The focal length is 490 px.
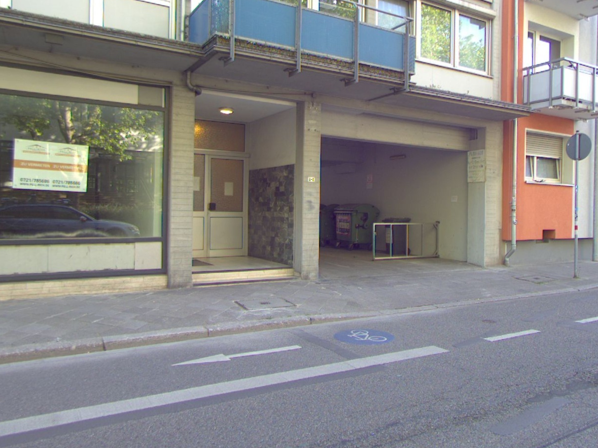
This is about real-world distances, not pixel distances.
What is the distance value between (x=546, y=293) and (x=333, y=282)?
4.00 meters

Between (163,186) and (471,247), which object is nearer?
(163,186)

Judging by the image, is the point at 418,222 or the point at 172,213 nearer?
the point at 172,213

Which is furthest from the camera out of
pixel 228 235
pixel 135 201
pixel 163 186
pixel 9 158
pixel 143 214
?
pixel 228 235

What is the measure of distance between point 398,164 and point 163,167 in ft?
28.3

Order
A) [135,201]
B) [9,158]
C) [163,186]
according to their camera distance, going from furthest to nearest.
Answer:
[135,201]
[163,186]
[9,158]

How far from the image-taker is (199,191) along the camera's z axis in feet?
36.0

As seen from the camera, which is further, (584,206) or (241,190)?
(584,206)

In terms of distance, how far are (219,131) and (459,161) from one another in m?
6.35

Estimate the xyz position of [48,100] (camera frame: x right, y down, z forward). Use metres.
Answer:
(-3.97, -1.89, 7.64)

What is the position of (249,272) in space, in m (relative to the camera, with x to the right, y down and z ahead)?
(-0.94, 0.90, 9.29)

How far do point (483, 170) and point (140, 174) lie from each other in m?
8.13

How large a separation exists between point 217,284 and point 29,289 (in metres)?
2.87

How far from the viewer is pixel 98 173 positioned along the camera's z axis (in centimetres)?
1529

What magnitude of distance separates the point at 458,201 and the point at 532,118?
2.83 meters

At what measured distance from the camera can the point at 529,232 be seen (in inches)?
502

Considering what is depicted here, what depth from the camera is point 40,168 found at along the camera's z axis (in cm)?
729

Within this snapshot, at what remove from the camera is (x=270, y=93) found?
8.99m

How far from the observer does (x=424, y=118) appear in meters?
11.7

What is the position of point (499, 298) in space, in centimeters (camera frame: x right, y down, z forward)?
(347, 123, 844)

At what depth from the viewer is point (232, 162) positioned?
11.8 m

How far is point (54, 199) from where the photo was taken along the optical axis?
1983 cm

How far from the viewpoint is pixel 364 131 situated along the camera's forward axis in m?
10.8
